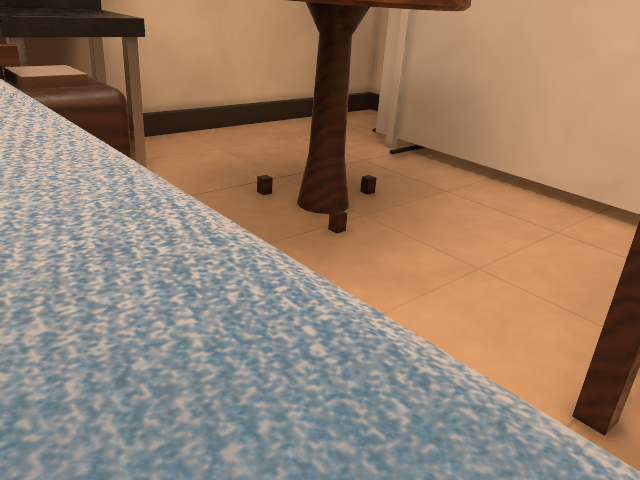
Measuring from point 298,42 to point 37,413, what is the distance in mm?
2911

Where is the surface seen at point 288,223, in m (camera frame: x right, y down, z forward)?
(-0.099, -0.052, 1.699)

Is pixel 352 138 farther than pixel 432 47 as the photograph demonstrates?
Yes

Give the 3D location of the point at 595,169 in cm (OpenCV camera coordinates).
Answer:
(97.3, -24.9, 191.5)

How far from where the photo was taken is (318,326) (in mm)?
282

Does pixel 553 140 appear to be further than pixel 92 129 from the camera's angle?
Yes

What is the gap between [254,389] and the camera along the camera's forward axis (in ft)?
0.772

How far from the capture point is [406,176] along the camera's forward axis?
2.212m

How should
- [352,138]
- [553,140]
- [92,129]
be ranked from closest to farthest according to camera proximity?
[92,129], [553,140], [352,138]

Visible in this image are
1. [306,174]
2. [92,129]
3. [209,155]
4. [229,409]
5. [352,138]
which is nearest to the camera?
[229,409]

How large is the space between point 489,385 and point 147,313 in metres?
0.175

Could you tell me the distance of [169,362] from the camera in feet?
0.813

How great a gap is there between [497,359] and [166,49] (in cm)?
201.4

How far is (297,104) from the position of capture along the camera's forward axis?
2.996 metres

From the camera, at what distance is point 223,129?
2.700 meters

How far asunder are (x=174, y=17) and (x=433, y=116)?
4.035 ft

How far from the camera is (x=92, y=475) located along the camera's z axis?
19.0 centimetres

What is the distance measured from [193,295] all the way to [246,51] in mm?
2616

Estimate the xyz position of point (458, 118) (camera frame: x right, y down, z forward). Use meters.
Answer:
(0.585, -0.513, 2.288)

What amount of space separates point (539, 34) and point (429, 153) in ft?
2.428

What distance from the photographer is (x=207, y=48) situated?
2.567 m

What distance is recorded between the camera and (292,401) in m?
0.230
